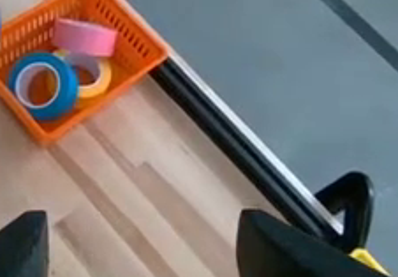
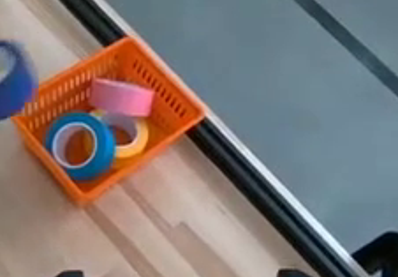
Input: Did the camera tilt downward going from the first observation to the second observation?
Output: no
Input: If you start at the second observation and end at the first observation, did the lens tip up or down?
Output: down
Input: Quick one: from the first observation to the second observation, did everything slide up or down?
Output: down
